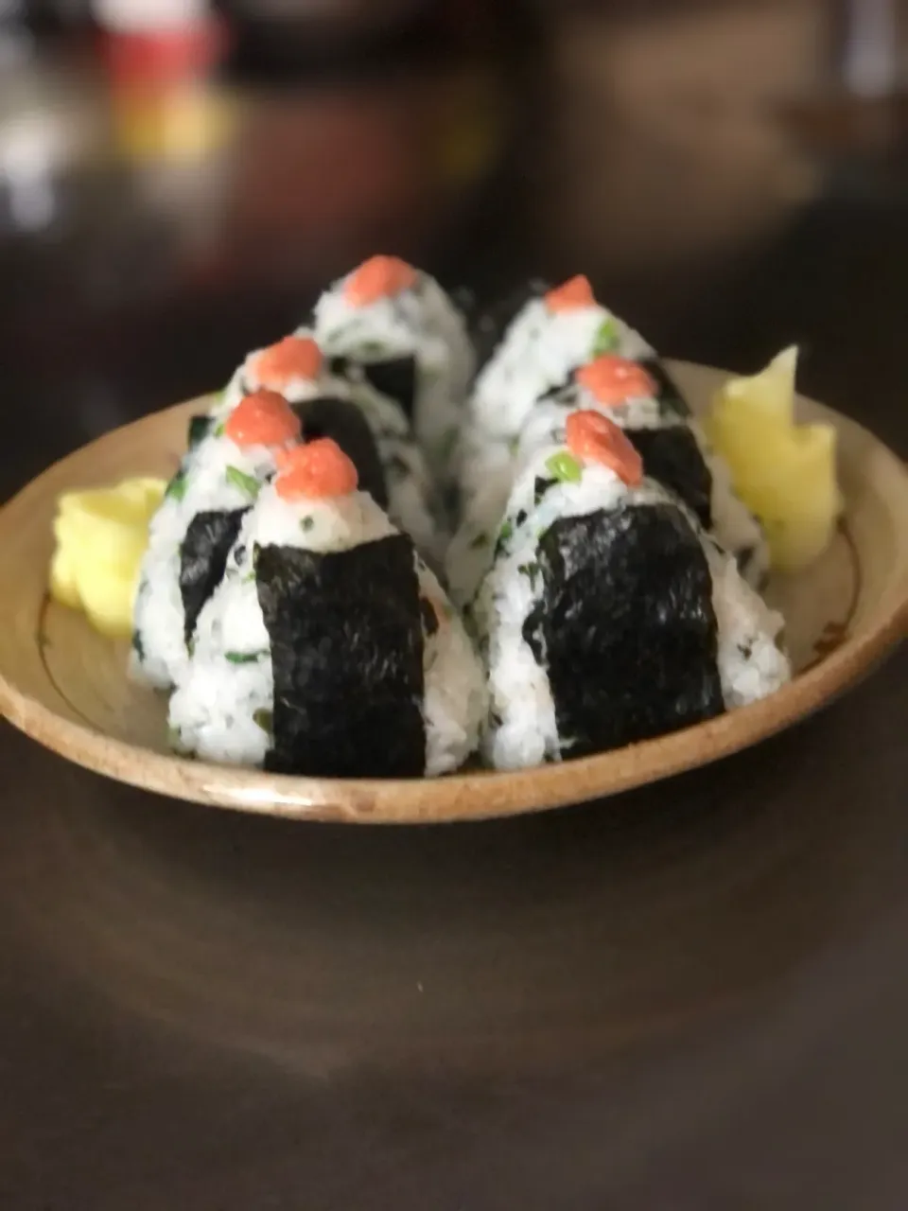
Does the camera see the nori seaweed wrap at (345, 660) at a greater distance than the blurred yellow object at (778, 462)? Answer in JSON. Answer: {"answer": false}
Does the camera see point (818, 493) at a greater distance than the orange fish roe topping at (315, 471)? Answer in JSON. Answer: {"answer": true}
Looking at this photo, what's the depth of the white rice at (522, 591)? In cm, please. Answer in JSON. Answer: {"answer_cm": 44.2}
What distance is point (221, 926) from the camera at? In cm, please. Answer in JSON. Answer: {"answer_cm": 42.6}
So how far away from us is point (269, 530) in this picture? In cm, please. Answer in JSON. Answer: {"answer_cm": 42.6}
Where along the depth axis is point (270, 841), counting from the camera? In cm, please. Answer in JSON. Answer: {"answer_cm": 44.9}
